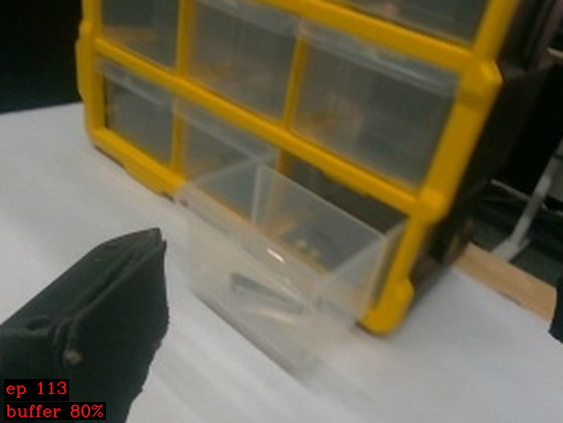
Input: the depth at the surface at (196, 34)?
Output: About 15.5 inches
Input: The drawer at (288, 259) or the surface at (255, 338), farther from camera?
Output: The surface at (255, 338)
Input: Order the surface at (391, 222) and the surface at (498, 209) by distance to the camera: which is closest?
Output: The surface at (391, 222)
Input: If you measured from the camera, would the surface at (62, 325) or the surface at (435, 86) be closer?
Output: The surface at (62, 325)
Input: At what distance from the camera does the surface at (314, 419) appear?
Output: About 11.5 inches
